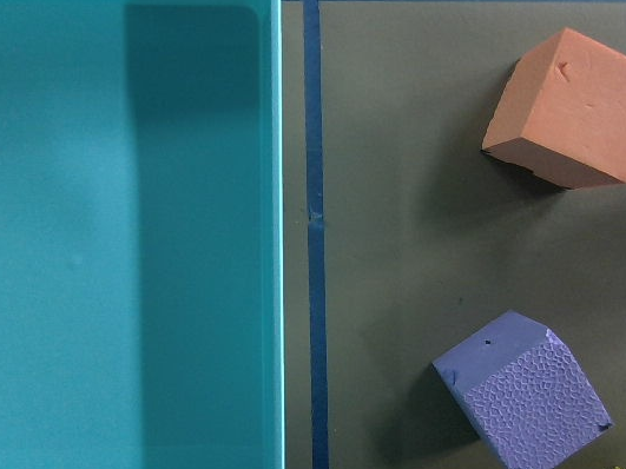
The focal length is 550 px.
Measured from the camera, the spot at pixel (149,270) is 0.326 m away.
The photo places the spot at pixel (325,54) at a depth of 0.327 m.
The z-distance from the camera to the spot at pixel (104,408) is 0.328 m.
